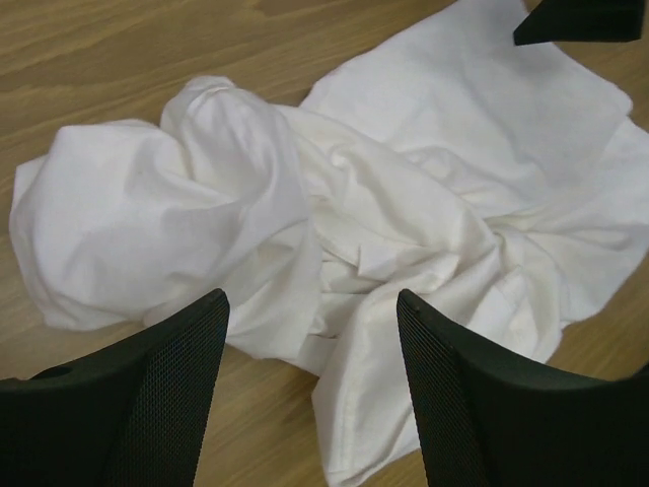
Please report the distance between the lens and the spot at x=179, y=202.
Its depth is about 22.3cm.
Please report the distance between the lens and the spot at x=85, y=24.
Its depth is about 25.9cm.
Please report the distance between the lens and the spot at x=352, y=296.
Its depth is about 30.4cm.
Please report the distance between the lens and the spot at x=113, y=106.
Its depth is about 26.3cm.
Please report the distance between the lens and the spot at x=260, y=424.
Its depth is about 29.1cm.
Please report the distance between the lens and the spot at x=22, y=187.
Its depth is about 23.7cm.
